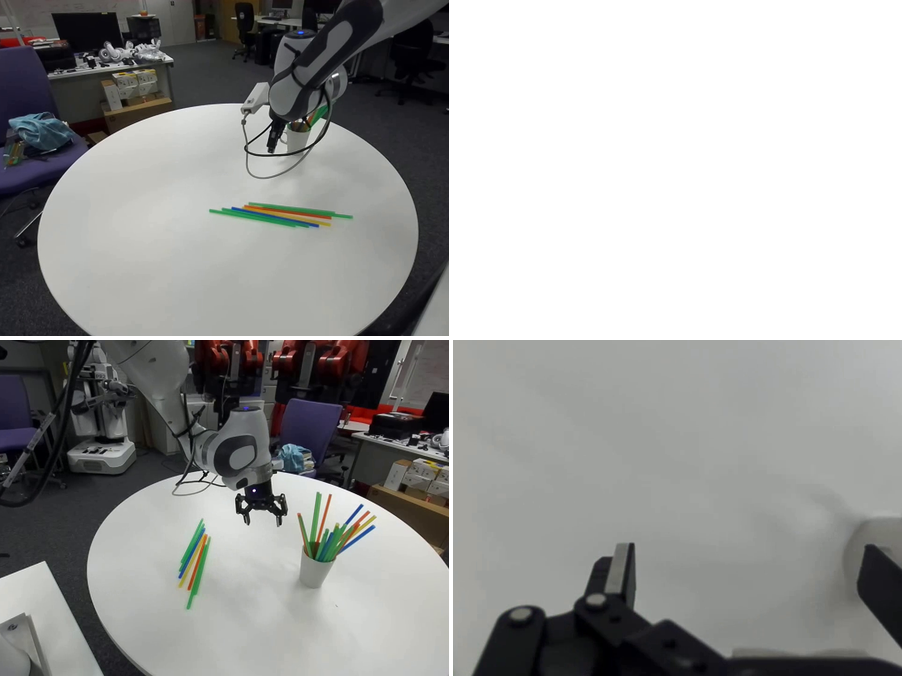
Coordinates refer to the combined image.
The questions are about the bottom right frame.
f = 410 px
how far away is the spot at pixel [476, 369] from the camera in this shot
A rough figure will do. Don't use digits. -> twenty-three centimetres
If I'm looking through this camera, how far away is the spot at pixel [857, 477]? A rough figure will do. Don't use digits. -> thirty centimetres
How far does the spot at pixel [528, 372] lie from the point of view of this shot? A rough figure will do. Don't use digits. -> twenty-three centimetres
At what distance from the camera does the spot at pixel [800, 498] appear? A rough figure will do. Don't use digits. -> twenty-nine centimetres
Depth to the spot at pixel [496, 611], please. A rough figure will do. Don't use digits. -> twenty-six centimetres
